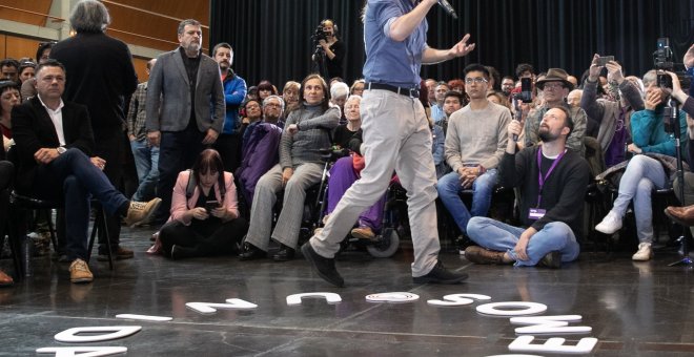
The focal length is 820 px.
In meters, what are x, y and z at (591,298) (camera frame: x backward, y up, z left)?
(-3.34, -0.49, -0.99)

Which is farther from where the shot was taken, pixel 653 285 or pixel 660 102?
pixel 660 102

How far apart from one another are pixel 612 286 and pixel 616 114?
2335 millimetres

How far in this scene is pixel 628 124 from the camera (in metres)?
5.84

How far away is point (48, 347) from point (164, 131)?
301 cm

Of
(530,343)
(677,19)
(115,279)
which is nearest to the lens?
(530,343)

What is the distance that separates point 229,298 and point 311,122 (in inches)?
84.1

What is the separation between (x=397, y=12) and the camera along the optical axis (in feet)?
11.7

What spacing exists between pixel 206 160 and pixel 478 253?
5.90 feet

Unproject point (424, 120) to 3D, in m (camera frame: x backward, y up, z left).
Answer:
(-3.67, 0.26, -0.34)

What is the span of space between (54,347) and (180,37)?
327cm

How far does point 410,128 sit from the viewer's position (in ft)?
11.8

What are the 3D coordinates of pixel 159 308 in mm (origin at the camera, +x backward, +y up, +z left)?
(-3295, -519, 750)

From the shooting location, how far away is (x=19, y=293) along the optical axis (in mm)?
3730

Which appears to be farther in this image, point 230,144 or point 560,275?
point 230,144

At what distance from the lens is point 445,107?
6.23m

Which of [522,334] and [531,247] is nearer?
[522,334]

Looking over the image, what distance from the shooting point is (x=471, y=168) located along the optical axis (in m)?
5.20

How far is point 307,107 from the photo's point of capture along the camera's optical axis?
5555mm

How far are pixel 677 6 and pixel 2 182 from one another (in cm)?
688

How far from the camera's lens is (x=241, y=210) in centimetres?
605

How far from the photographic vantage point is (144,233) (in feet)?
21.8

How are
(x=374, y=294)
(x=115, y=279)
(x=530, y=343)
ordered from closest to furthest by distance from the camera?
(x=530, y=343) < (x=374, y=294) < (x=115, y=279)
